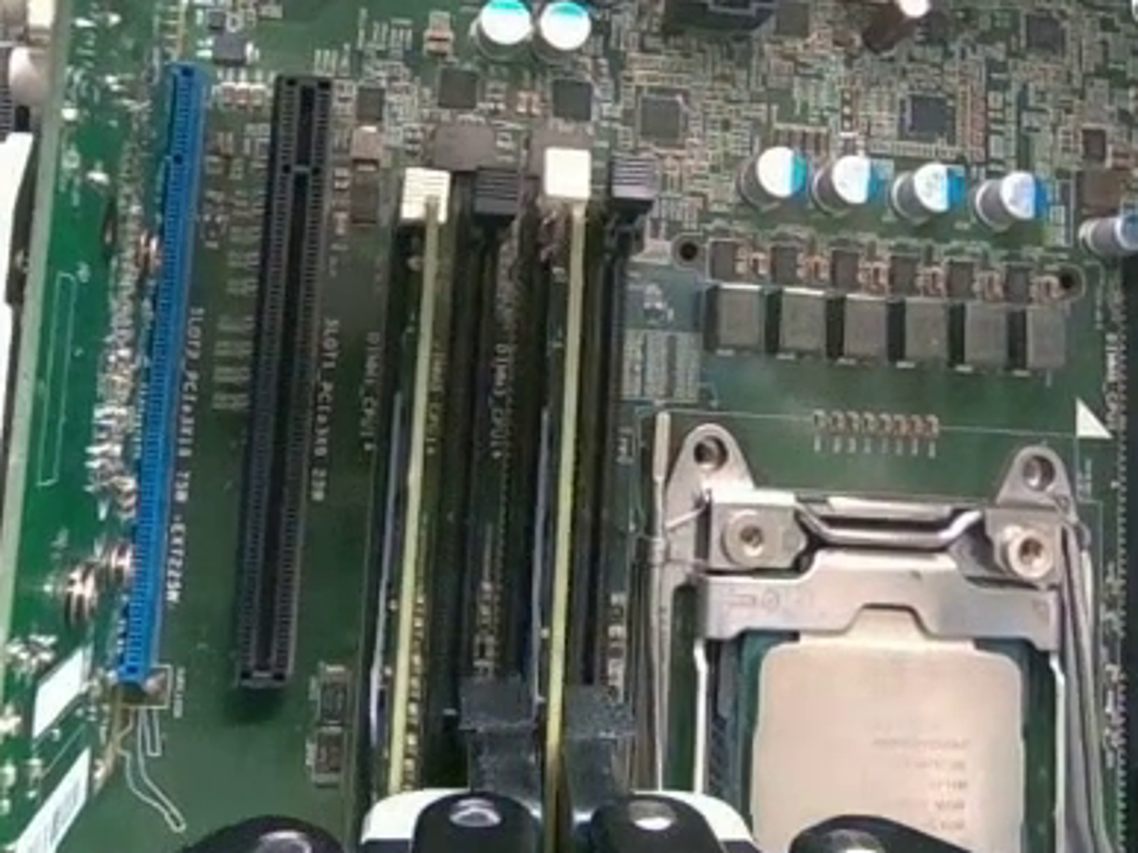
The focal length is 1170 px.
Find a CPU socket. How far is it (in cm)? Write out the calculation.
Pixel: (886, 657)
Edges: (648, 642), (1091, 673)
Apparent size = √((1091 − 648)² + (673 − 642)²) = 444 px
Real size ≈ 7.3 cm
Depth = focal length × real size ÷ apparent size = 1170 × 7.3 ÷ 444 = 19.2 cm
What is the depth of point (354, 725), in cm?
17.6
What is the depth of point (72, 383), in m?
0.121
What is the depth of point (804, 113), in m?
0.194
